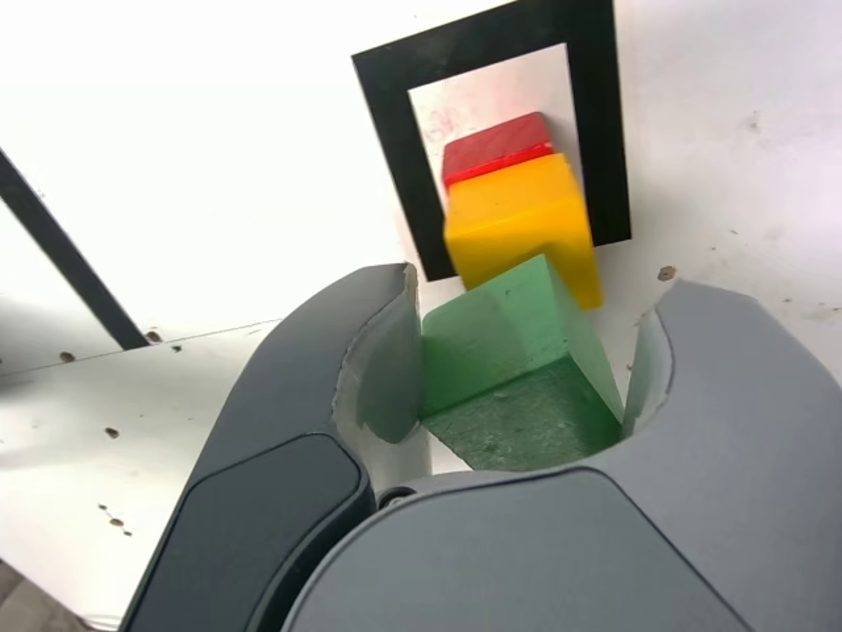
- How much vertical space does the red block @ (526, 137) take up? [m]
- about 0.040 metres
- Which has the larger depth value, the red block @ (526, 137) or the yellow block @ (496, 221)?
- the red block
